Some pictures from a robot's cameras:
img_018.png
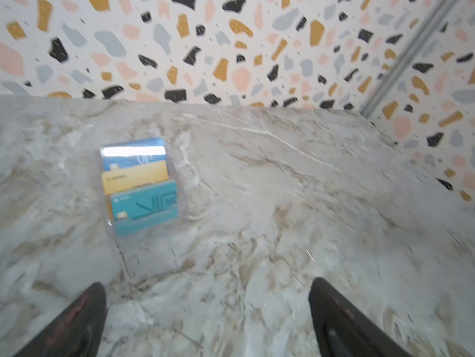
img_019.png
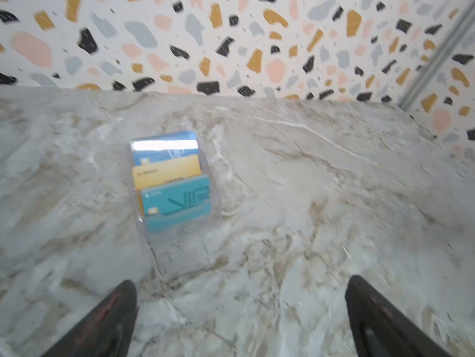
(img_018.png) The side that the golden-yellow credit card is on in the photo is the left.
